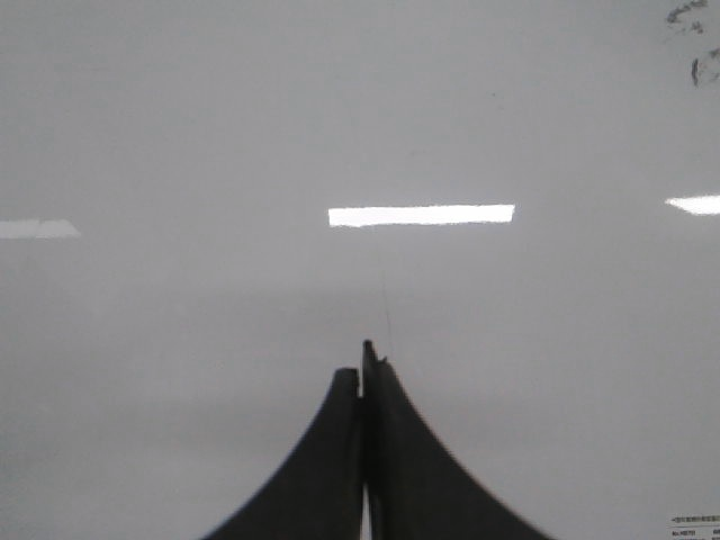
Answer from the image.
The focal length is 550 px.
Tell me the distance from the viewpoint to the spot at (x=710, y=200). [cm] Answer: 30.4 centimetres
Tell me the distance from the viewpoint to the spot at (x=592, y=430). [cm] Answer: 30.5 centimetres
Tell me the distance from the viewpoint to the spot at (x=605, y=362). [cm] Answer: 30.5 centimetres
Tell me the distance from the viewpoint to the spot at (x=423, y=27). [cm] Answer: 31.0 centimetres
